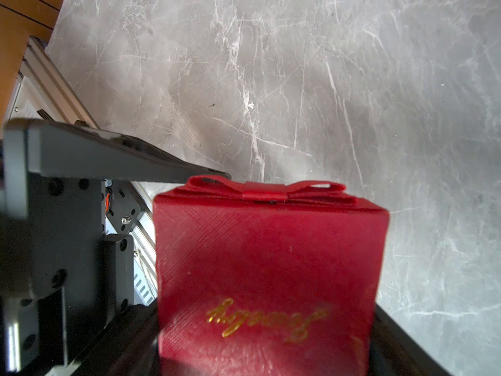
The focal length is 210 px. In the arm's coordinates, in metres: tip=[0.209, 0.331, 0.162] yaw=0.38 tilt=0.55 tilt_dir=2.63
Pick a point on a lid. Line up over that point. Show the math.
Lid: at (267, 254)
Going straight down, the gripper lands at: (263, 303)
Offset right in the image ~ 0.008 m
Offset up in the image ~ 0.028 m
Image right, in the arm's axes = (cos(yaw), sin(yaw)) = (cos(0.38), sin(0.38)) = (0.929, 0.371)
Image up, in the arm's axes = (-sin(yaw), cos(yaw)) = (-0.371, 0.929)
Move = offset right * image right + offset up * image up = 0.008 * (0.929, 0.371) + 0.028 * (-0.371, 0.929) = (-0.003, 0.029) m
Goal = tip + move = (0.209, 0.331) + (-0.003, 0.029) = (0.206, 0.360) m
Length of the move = sqrt((-0.003)**2 + 0.029**2) = 0.029 m
Lined up before moving (within 0.02 m)? 0.029 >= 0.02, so no
